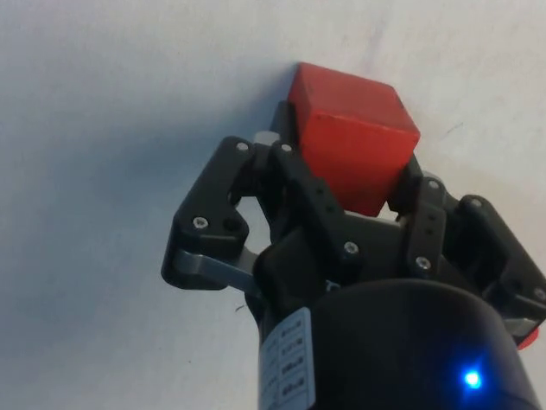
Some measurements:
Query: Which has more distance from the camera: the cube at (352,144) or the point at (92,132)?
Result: It would be the point at (92,132).
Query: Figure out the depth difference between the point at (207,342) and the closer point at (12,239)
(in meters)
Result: Roughly 0.073 metres farther from the camera.
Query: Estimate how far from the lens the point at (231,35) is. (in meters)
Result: Maybe 0.247 metres.
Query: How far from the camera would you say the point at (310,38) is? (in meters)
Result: I'd say 0.251 metres.
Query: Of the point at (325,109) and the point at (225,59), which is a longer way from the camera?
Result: It's the point at (225,59).
